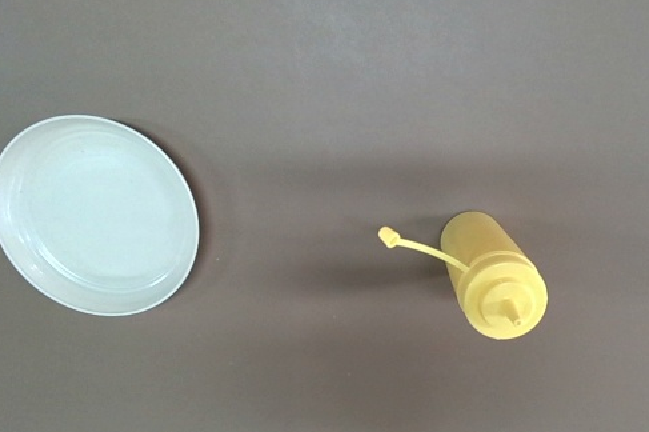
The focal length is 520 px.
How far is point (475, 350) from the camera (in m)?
0.570
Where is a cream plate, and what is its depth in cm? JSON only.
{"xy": [95, 212], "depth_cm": 51.1}
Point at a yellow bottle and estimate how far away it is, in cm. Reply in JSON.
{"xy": [500, 290], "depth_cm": 36.5}
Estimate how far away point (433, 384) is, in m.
0.583
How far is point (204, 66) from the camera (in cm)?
47.6
